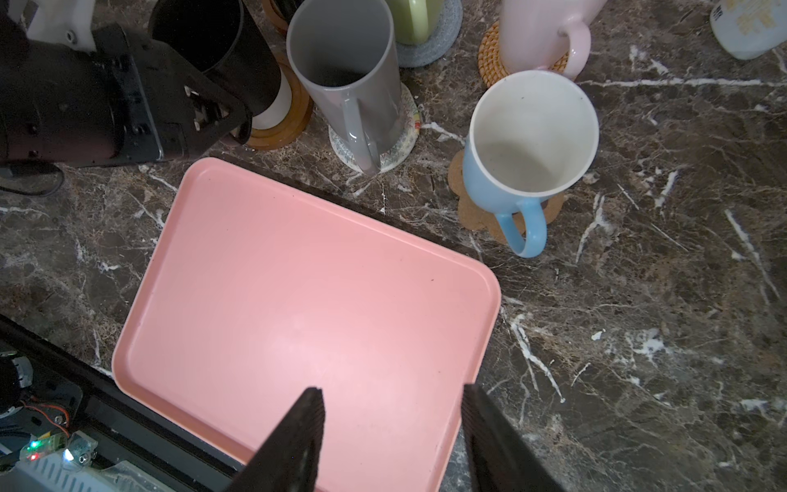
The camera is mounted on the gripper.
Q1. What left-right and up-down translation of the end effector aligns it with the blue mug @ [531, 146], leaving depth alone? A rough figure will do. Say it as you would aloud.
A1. Twelve centimetres right, five centimetres up.

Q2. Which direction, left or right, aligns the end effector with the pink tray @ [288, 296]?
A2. Left.

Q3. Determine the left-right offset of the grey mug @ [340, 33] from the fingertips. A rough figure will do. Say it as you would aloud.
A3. Five centimetres left.

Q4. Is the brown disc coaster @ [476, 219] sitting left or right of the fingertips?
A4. Right.

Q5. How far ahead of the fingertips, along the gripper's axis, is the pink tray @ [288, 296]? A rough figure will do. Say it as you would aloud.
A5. Nineteen centimetres.

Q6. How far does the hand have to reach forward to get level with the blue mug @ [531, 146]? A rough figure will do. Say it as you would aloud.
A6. Twenty centimetres.

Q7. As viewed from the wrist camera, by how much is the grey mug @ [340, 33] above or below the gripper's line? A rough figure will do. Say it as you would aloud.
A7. Thirteen centimetres up.

